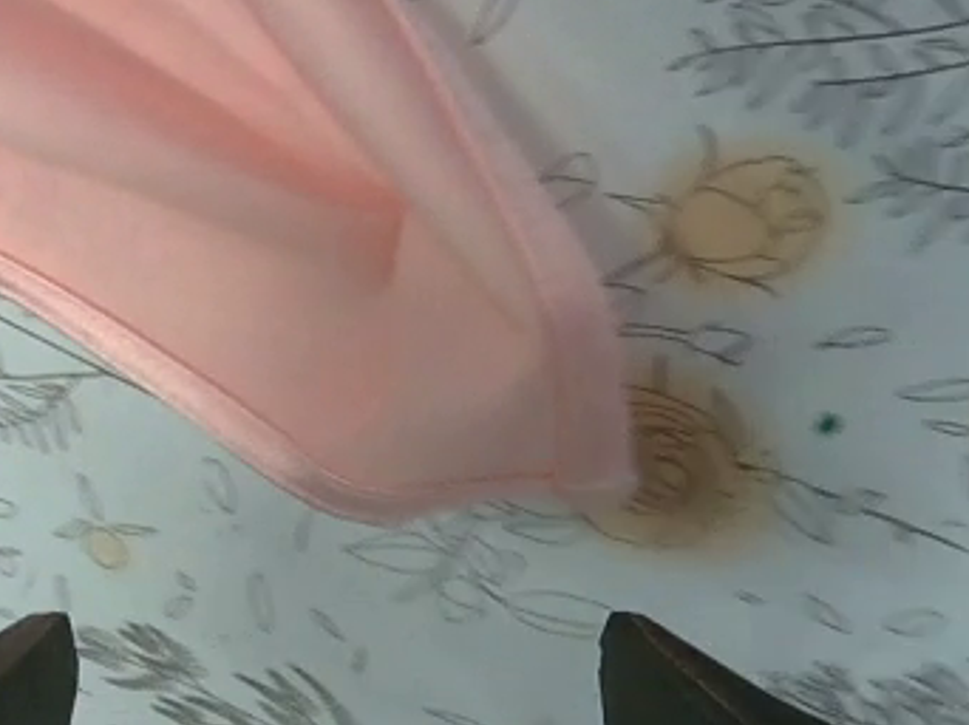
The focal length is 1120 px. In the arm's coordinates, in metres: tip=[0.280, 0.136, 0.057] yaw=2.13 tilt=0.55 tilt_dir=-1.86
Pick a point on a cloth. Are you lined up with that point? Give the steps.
Cloth: at (80, 46)
Spot straight below the gripper: (425, 519)
Gap right in the image ≈ -0.054 m
Gap up in the image ≈ 0.070 m
Image right, in the arm's axes = (cos(yaw), sin(yaw)) = (cos(2.13), sin(2.13)) = (-0.531, 0.848)
Image up, in the arm's axes = (-sin(yaw), cos(yaw)) = (-0.848, -0.531)
Move = gap right × image right + gap up × image up = -0.054 × (-0.531, 0.848) + 0.070 × (-0.848, -0.531) = (-0.031, -0.083) m
New position = tip + move = (0.280, 0.136) + (-0.031, -0.083) = (0.249, 0.053) m
Length of the move = √((-0.031)² + (-0.083)²) = 0.089 m
Lined up (within 0.02 m)? 0.089 ≥ 0.02, so no
